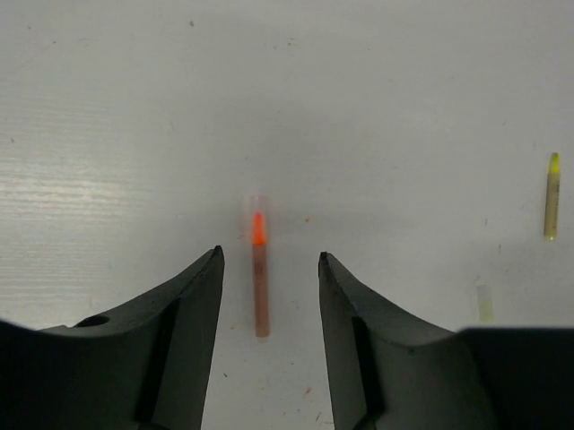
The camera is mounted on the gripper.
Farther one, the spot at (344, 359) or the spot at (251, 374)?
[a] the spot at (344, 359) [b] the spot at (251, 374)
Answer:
[b] the spot at (251, 374)
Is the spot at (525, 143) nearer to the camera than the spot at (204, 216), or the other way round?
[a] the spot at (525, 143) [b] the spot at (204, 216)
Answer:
[b] the spot at (204, 216)
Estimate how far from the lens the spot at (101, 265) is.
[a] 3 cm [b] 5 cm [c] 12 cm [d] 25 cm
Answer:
[d] 25 cm
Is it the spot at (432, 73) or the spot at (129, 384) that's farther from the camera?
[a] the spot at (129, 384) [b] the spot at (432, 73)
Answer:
[b] the spot at (432, 73)
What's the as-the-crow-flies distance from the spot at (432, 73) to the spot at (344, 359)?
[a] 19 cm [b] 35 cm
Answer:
[b] 35 cm
